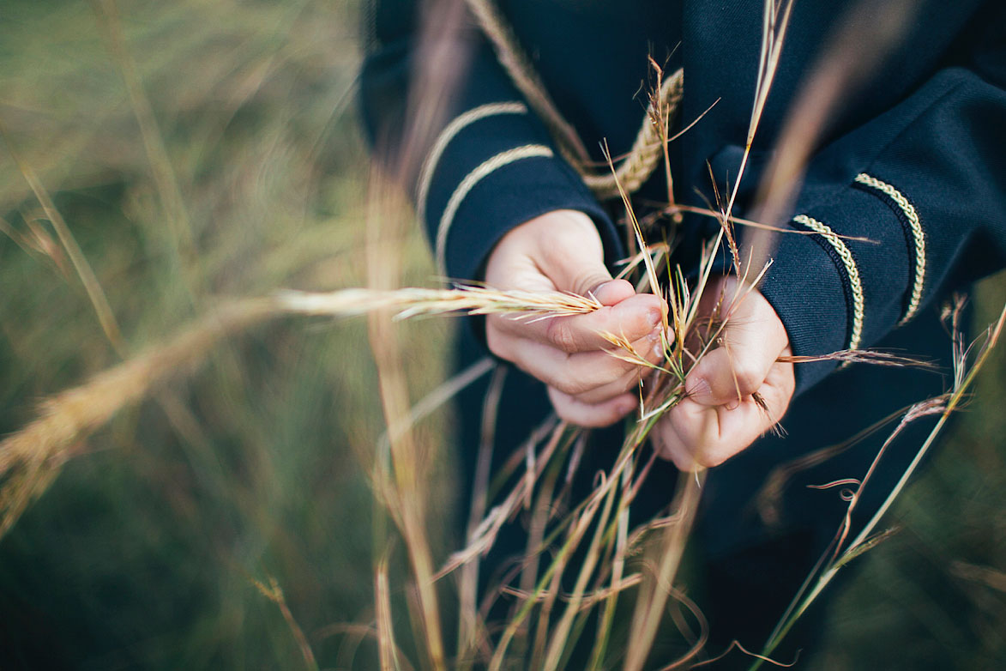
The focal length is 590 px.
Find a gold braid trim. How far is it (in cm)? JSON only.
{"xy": [914, 237], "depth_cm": 30.4}
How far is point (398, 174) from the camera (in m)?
0.44
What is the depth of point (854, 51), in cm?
31.1
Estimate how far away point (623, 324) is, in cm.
25.1
